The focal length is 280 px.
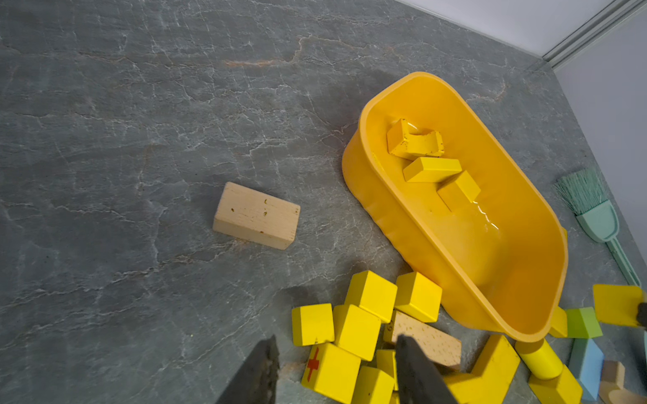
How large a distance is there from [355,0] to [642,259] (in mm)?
642

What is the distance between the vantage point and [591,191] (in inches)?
18.64

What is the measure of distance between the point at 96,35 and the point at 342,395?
33.2 centimetres

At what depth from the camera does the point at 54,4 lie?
0.777 ft

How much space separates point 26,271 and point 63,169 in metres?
0.066

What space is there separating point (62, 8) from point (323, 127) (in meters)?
0.240

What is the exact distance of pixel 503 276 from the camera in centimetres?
31.8

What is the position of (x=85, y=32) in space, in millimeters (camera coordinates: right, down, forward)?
(-200, -134, 239)

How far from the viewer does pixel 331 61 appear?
34.2cm

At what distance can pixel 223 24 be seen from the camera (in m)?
0.297

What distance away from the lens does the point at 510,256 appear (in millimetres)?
331

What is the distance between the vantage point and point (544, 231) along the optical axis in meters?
0.307

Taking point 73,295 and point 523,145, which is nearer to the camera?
point 73,295

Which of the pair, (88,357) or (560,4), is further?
(560,4)

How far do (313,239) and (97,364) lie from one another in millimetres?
162

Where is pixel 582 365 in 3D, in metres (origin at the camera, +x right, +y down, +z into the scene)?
(0.293, 0.173, 0.316)

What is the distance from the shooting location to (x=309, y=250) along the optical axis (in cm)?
25.1

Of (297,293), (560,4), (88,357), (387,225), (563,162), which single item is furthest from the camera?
(560,4)

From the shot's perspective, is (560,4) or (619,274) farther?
(560,4)

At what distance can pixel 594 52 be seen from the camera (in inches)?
22.79

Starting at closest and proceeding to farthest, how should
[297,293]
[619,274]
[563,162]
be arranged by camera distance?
[297,293]
[619,274]
[563,162]

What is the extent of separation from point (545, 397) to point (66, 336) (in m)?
0.413

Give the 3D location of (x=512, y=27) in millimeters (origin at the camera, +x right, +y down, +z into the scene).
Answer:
(389, -336, 562)
